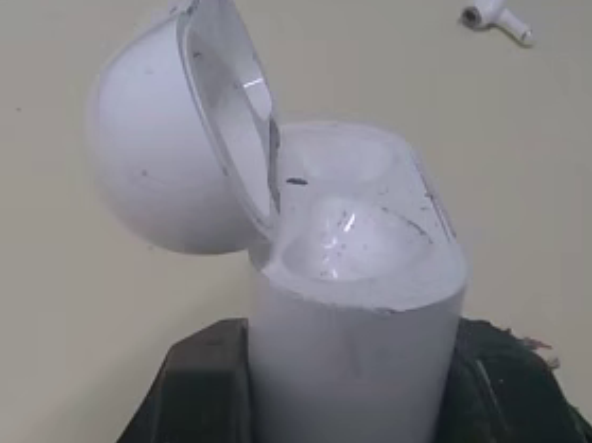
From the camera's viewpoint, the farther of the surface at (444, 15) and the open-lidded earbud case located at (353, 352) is the surface at (444, 15).
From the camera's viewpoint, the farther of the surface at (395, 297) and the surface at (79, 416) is the surface at (79, 416).
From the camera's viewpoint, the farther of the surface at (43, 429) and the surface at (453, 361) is the surface at (43, 429).
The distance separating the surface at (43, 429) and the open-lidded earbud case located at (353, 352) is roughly 3 inches.
